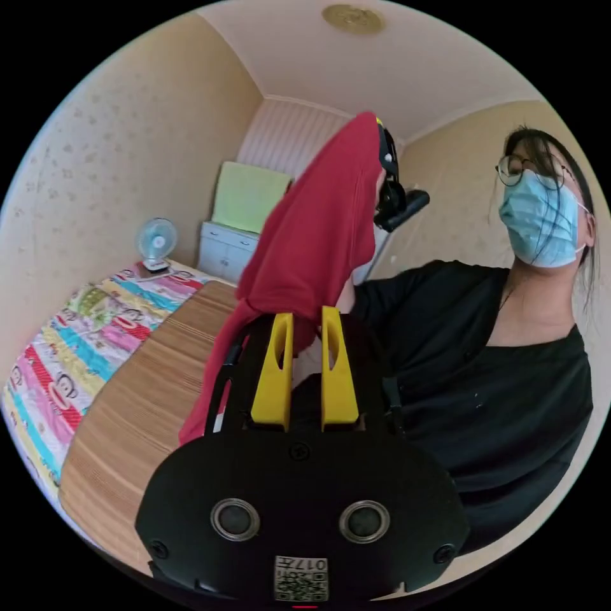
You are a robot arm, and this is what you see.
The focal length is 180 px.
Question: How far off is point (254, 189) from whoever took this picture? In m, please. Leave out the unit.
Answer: 1.80

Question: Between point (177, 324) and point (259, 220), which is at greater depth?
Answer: point (259, 220)

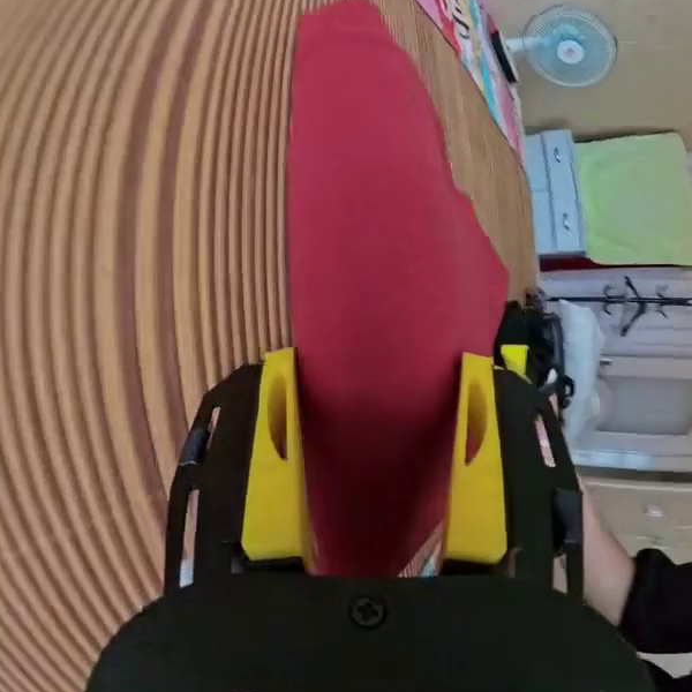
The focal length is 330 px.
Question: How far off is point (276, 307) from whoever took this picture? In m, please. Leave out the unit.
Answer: 0.15

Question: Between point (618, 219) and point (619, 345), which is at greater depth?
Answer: point (619, 345)

